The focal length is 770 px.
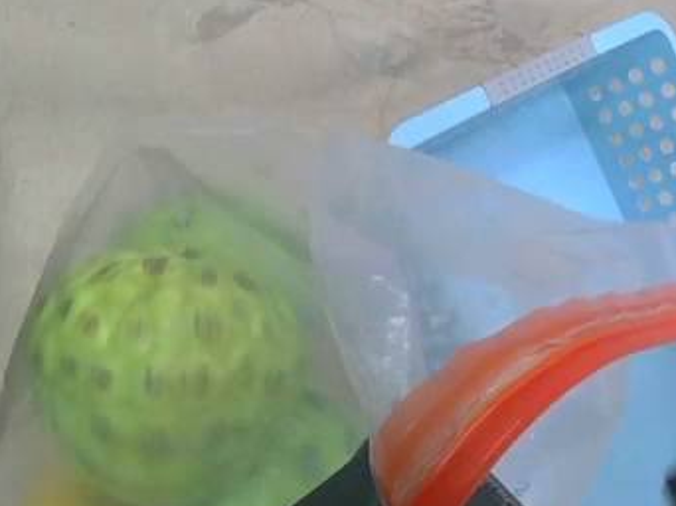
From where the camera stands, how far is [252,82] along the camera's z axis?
377 mm

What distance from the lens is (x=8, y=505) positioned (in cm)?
28.7

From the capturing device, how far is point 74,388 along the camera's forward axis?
24.6 cm

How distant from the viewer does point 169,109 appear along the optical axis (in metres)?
0.36

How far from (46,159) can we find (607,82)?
0.982 ft

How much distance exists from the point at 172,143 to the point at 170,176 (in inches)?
0.62

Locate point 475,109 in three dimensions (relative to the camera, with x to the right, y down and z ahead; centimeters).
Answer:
(5.9, -6.1, 32.7)

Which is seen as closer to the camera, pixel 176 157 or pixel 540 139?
pixel 176 157

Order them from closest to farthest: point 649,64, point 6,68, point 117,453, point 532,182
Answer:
point 117,453, point 6,68, point 649,64, point 532,182

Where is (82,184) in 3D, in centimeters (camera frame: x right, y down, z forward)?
(-10.2, -2.7, 33.4)

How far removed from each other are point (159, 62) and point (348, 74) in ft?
0.31

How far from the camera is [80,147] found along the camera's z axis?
0.34 m

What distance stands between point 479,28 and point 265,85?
14.4 cm

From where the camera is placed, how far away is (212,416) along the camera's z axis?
247 millimetres

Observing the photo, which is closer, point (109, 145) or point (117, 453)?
point (117, 453)

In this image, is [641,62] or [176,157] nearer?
[176,157]

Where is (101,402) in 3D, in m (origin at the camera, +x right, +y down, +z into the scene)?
(-0.070, 0.045, 0.245)

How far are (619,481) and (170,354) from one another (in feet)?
1.01

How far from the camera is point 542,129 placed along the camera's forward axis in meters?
0.45

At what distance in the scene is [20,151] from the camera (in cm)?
32.7

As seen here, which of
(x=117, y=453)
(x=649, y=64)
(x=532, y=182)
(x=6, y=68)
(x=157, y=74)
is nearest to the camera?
(x=117, y=453)

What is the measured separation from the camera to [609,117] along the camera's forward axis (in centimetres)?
44.8

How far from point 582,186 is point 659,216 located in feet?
0.17
